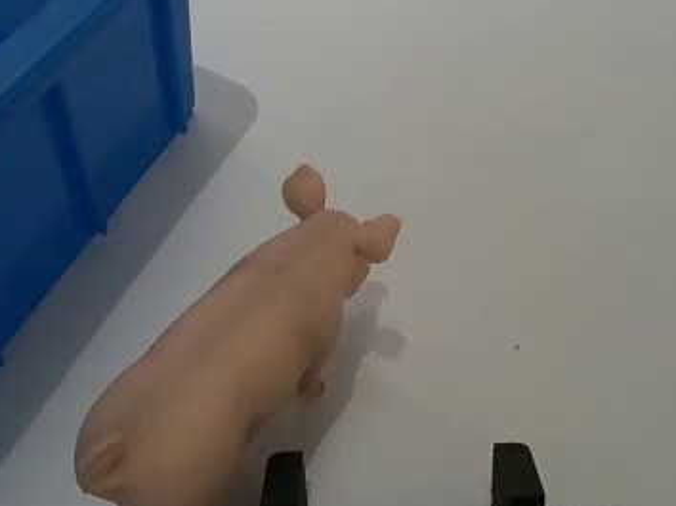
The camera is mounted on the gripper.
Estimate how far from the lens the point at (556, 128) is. around 27.0 centimetres
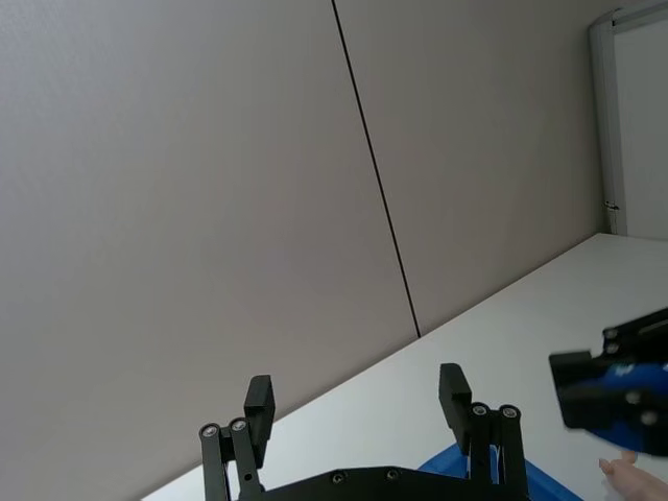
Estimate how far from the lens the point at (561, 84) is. around 66.8 centimetres
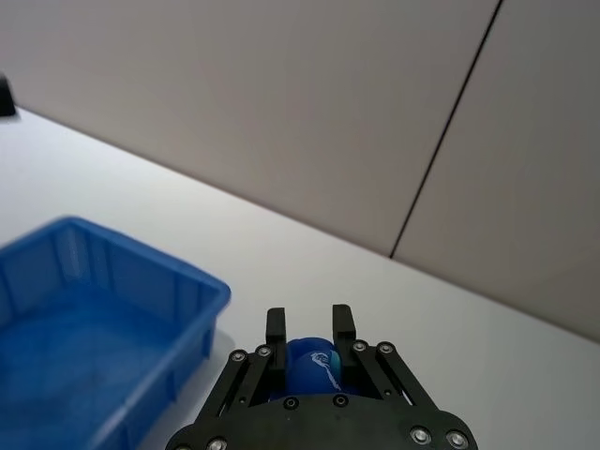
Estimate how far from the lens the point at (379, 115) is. around 44.6 centimetres
